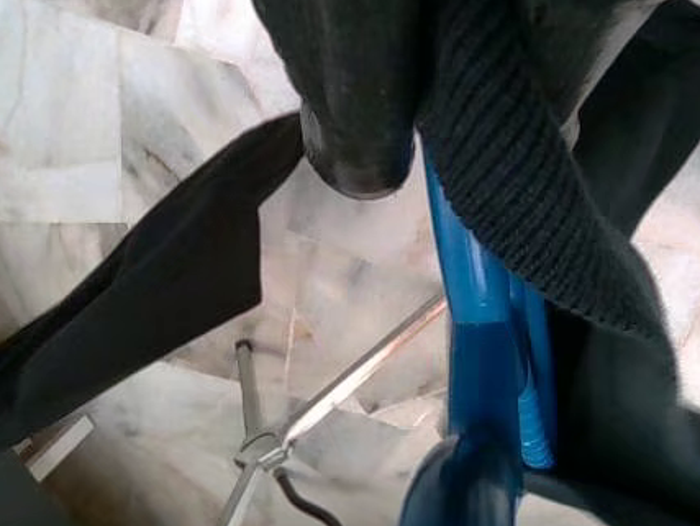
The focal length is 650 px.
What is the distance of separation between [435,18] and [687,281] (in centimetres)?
90.6

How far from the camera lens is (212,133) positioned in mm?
1064

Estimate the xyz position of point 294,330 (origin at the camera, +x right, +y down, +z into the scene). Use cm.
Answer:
(-9.8, 12.0, 119.6)

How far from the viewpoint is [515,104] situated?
0.194 feet

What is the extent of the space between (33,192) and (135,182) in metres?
0.26

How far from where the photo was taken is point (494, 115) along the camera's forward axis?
0.06m

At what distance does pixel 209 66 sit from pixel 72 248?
0.54m

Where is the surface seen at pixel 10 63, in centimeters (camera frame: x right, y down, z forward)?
(-59.3, -35.2, 116.3)

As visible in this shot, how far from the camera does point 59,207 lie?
4.239 ft

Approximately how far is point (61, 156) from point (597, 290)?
1296 mm

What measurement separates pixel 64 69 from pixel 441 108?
3.969 feet

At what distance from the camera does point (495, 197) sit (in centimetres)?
6.4

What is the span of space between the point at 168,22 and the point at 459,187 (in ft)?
3.40

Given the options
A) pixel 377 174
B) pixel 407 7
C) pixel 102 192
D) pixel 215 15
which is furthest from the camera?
pixel 102 192

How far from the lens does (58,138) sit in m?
1.21

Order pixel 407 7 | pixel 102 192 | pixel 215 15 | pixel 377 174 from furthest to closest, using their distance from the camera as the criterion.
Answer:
pixel 102 192 → pixel 215 15 → pixel 377 174 → pixel 407 7

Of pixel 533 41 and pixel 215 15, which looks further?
pixel 215 15

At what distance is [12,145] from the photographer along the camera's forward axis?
4.129 ft

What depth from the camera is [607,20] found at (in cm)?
5.7

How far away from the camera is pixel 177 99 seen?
1059 mm

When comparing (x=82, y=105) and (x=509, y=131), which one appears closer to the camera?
(x=509, y=131)

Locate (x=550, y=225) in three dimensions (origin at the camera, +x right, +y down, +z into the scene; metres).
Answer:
(0.020, -0.004, 0.065)
